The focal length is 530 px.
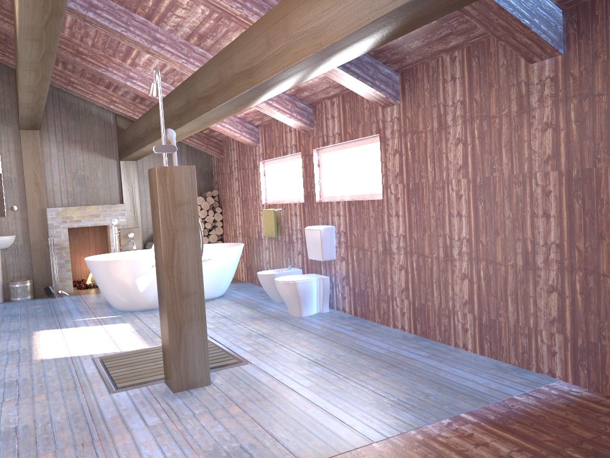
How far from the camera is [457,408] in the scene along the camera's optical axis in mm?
2940

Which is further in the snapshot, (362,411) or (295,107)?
(295,107)

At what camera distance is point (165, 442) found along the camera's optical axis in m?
2.75

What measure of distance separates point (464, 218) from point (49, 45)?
3.32 m

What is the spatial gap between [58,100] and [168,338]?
6.03 metres

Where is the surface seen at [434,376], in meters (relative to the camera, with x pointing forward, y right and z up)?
(3.48, 0.85, -0.97)

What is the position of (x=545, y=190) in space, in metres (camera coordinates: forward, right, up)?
(3.25, 1.48, 0.24)

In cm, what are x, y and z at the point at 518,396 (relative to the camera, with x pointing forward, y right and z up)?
(307, 124, -97)

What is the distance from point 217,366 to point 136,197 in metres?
5.24

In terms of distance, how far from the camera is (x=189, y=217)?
3.47m

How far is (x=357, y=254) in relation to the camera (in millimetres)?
5198

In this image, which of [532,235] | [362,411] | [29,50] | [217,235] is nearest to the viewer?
[362,411]

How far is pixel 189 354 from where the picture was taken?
11.5ft

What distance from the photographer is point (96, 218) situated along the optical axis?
8.12 metres

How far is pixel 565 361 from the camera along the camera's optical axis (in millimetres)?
3228

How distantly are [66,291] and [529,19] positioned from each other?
23.9 ft

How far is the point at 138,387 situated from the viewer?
11.8 ft

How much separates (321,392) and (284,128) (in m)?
3.86

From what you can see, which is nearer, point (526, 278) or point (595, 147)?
point (595, 147)

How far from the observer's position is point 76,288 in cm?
843

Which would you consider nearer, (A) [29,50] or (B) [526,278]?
(B) [526,278]

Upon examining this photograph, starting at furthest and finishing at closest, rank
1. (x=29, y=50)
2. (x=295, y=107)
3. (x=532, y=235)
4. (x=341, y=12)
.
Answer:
1. (x=295, y=107)
2. (x=29, y=50)
3. (x=532, y=235)
4. (x=341, y=12)

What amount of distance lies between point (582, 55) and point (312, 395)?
8.30 ft
